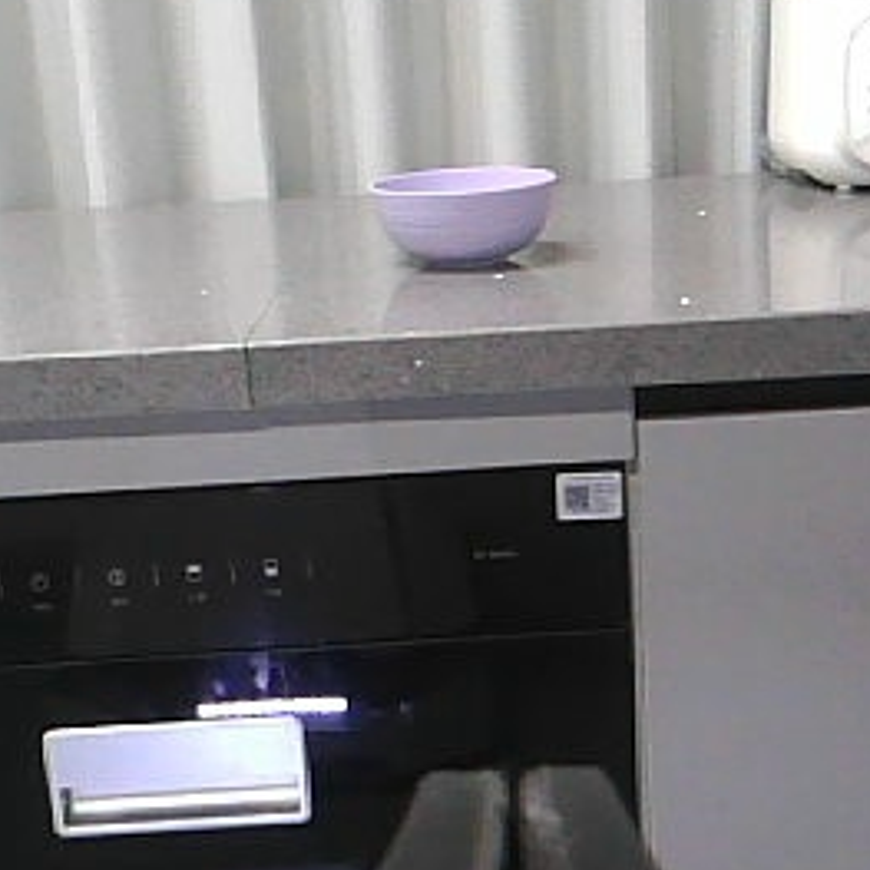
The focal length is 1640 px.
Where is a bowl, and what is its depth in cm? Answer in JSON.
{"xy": [448, 216], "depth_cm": 109.6}
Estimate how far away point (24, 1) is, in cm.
153.6
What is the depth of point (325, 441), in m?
0.975
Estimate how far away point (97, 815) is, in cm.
105.2
